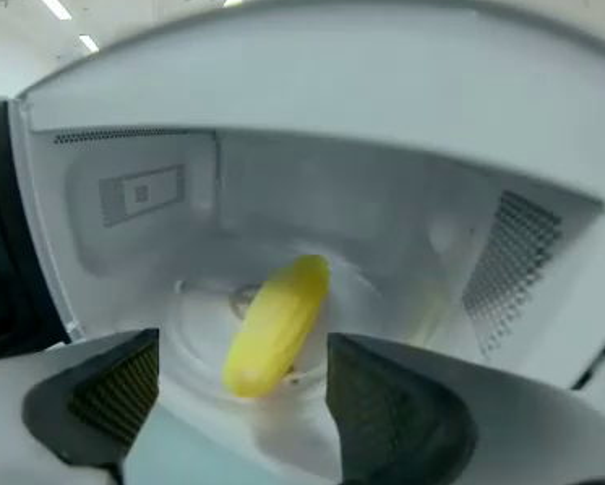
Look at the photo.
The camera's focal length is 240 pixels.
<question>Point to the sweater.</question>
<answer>No sweater in view, so I can't say.</answer>
<question>Find the yellow corn cob. Give the pixel, then the depth in inches.</question>
<answer>[274, 325], 7.0 inches</answer>
